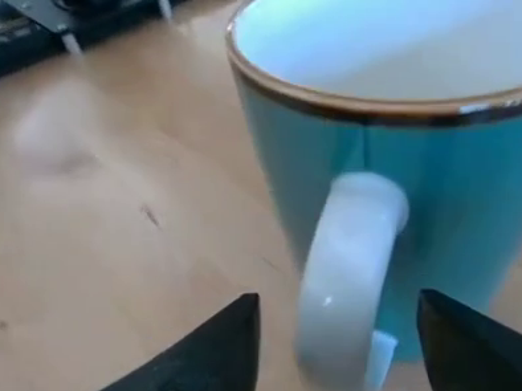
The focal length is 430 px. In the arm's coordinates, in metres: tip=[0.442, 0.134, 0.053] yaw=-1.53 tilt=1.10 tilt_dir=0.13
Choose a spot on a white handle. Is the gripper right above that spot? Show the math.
White handle: pixel (343, 286)
Spot straight below the gripper: (342, 314)
Error right in the picture ≈ 0.003 m
Error up in the picture ≈ -0.010 m (measured in the arm's xy plane; from this camera angle, the point appears above the landing spot)
Picture right, in the arm's axes = (cos(yaw), sin(yaw)) = (cos(-1.53), sin(-1.53)) = (0.041, -0.999)
Picture up, in the arm's axes = (-sin(yaw), cos(yaw)) = (0.999, 0.041)
Move = error right × picture right + error up × picture up = 0.003 × (0.041, -0.999) + (-0.010) × (0.999, 0.041) = (-0.010, -0.003) m
Goal = tip + move = (0.442, 0.134) + (-0.010, -0.003) = (0.432, 0.131) m
Distance to move = √((-0.010)² + (-0.003)²) = 0.010 m
Lined up (within 0.02 m)? 0.010 < 0.02, so yes
